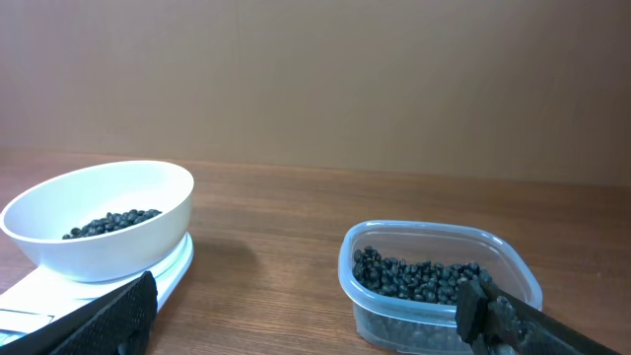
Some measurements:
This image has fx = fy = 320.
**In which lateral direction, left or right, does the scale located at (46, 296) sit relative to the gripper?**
left

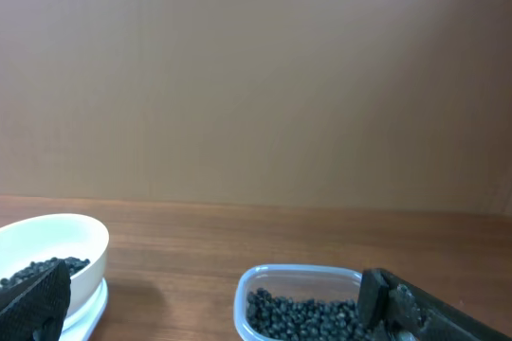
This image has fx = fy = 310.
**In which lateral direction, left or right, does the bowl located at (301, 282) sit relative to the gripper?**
right

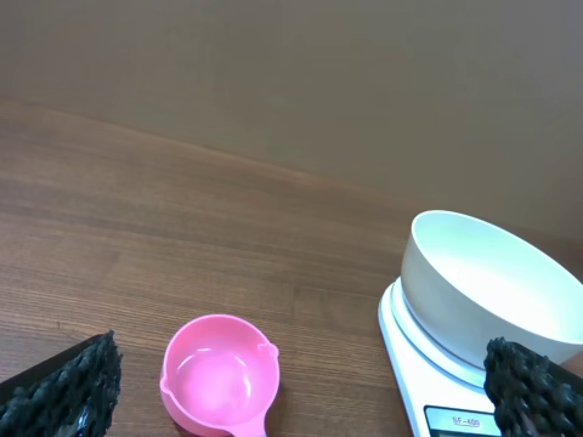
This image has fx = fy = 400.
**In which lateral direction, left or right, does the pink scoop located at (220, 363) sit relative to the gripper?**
left

